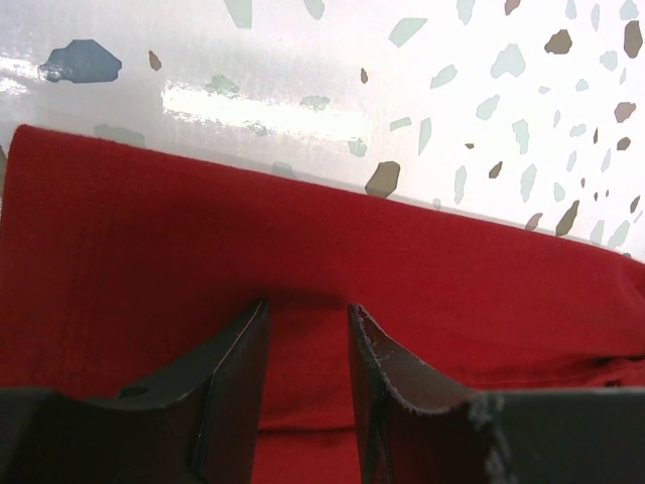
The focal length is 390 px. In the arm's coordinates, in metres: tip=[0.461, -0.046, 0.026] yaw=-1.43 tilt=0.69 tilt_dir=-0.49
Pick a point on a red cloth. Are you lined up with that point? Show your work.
Red cloth: at (135, 249)
Going straight down, the gripper lands at: (295, 298)
Gap right in the picture ≈ -0.055 m
Gap up in the picture ≈ 0.028 m
Picture right, in the arm's axes = (cos(yaw), sin(yaw)) = (cos(-1.43), sin(-1.43)) = (0.140, -0.990)
Picture up, in the arm's axes = (-sin(yaw), cos(yaw)) = (0.990, 0.140)
Move = gap right * picture right + gap up * picture up = -0.055 * (0.140, -0.990) + 0.028 * (0.990, 0.140) = (0.020, 0.058) m
New position = tip + move = (0.461, -0.046) + (0.020, 0.058) = (0.481, 0.012) m
Length of the move = sqrt(0.020^2 + 0.058^2) = 0.061 m
Lined up (within 0.02 m)? 0.061 >= 0.02, so no
